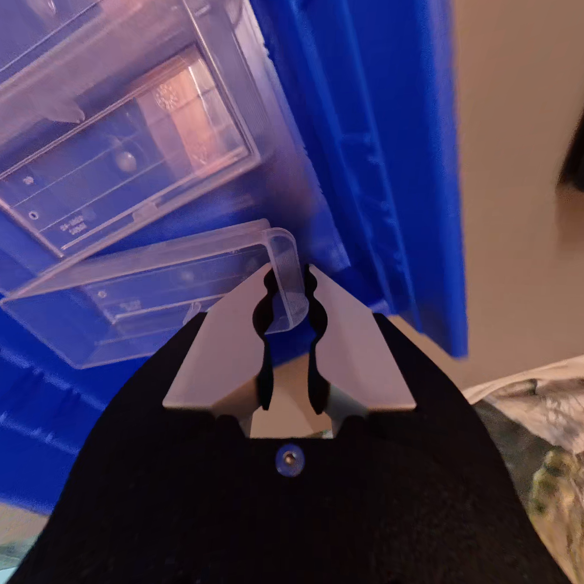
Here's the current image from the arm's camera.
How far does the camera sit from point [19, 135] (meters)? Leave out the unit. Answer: 0.117
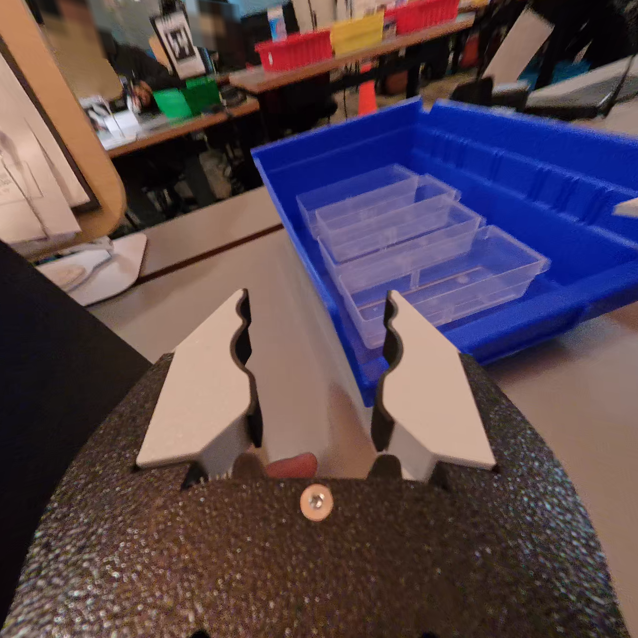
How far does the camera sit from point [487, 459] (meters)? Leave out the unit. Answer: 0.061
